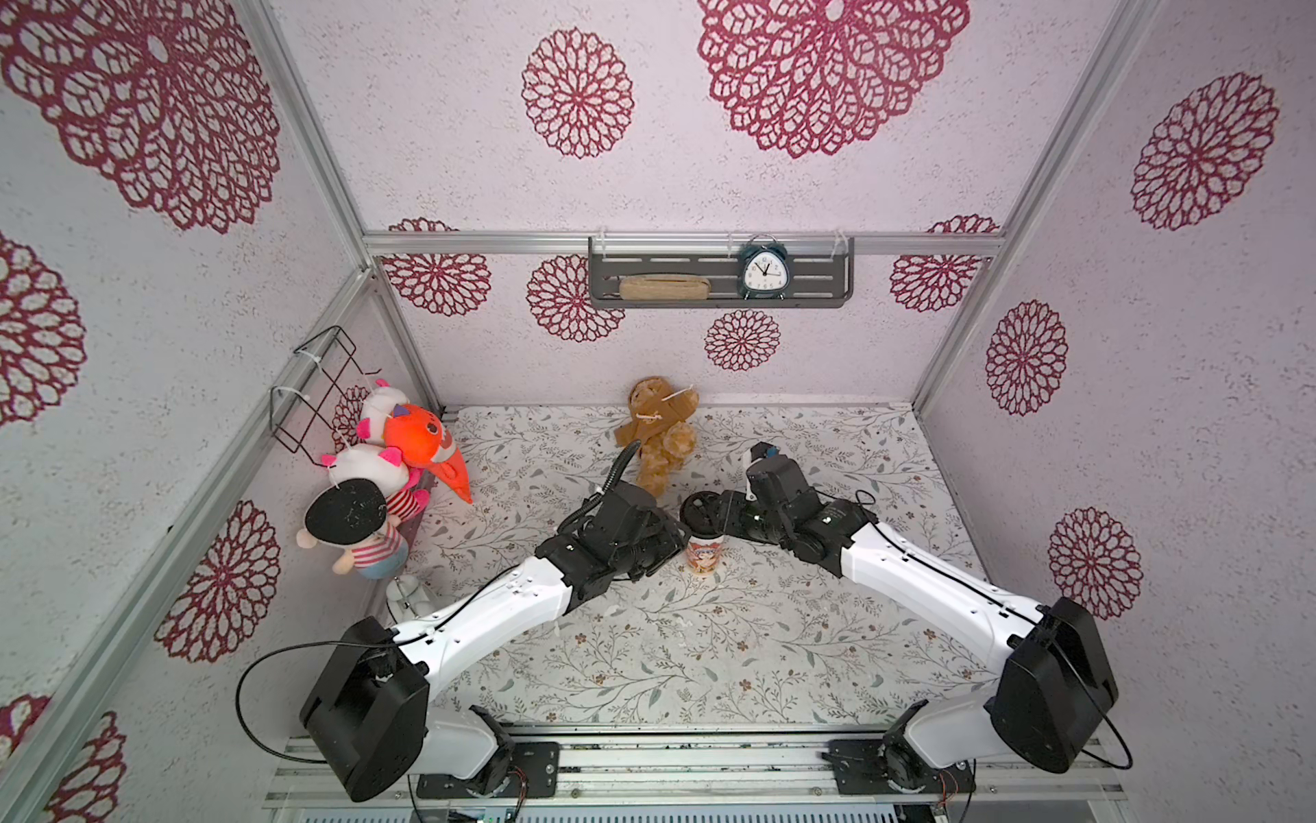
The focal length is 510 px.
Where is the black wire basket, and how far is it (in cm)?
(306, 422), 76.6 cm
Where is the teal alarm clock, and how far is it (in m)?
(764, 267), 0.915 m
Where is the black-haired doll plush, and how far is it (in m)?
(354, 514), 0.780 m
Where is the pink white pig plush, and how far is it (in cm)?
(369, 459), 85.8 cm
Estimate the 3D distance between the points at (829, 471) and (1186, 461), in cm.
55.7
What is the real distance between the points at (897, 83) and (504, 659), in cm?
110.4
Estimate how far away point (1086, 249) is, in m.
0.794
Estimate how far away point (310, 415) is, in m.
0.774
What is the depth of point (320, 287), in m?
0.858
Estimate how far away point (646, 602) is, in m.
0.930
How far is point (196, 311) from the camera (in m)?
0.626
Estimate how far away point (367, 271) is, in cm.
95.1
